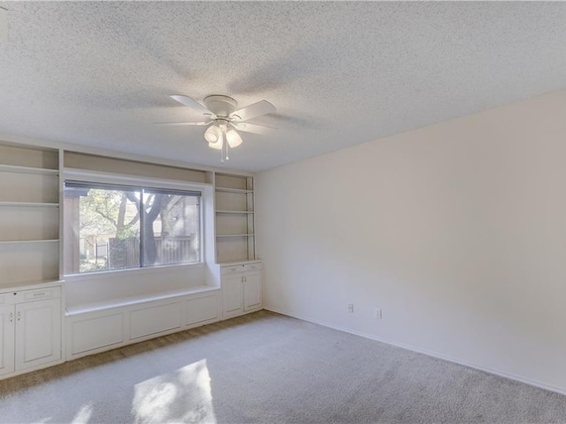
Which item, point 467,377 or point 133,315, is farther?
point 133,315

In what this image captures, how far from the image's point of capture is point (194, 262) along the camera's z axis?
5.06 meters

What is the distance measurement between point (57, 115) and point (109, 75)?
3.52ft

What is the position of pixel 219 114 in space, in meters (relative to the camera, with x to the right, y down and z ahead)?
(-0.52, -0.80, 2.43)

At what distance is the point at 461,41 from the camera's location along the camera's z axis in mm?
1748

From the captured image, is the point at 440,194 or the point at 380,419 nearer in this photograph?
the point at 380,419

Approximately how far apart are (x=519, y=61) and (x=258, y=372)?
330cm

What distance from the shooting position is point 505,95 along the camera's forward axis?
8.14 ft

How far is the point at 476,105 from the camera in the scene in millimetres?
2676

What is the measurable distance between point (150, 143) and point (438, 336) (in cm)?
389

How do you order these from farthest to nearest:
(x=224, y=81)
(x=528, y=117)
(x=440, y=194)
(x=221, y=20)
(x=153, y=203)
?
(x=153, y=203) → (x=440, y=194) → (x=528, y=117) → (x=224, y=81) → (x=221, y=20)

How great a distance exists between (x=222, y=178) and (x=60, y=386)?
350cm

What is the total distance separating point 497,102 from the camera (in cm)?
261

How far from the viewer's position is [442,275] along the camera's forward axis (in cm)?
307

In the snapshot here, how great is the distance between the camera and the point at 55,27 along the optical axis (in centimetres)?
158

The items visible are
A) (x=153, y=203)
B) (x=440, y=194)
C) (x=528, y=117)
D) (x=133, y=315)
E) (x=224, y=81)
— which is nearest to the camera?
(x=224, y=81)

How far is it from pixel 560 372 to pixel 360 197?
2.45m

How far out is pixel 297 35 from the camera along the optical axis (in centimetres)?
166

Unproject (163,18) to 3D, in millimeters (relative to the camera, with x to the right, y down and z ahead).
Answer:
(-607, -982, 1516)

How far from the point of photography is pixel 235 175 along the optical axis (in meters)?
5.44

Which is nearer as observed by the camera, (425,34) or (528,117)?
(425,34)

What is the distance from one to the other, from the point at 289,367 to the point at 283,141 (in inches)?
98.6

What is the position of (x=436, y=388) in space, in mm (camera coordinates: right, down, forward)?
(1314, 1512, 2510)
